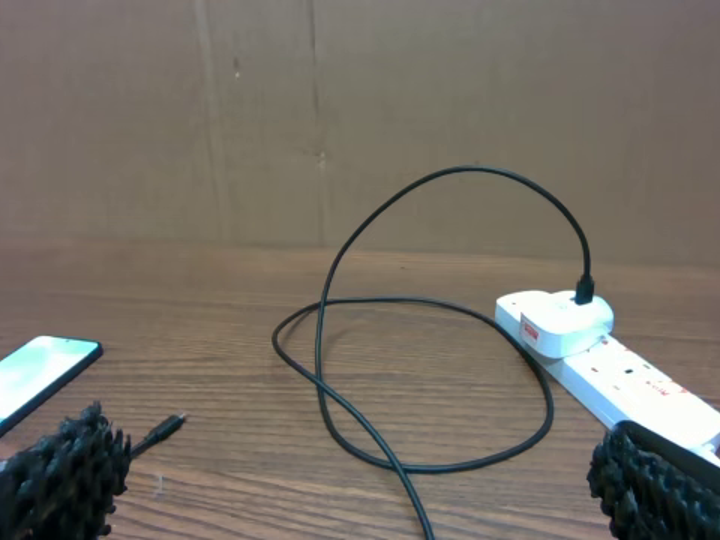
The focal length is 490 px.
Looking at the spot at pixel column 492, row 425 and the spot at pixel column 381, row 30, what sits nearer the lens is the spot at pixel column 492, row 425.
The image puts the spot at pixel column 516, row 446 at a depth of 331 mm.
Comparing how far the spot at pixel column 144, row 299 and the spot at pixel column 693, row 486 are from the camera, the nearer is the spot at pixel column 693, row 486.
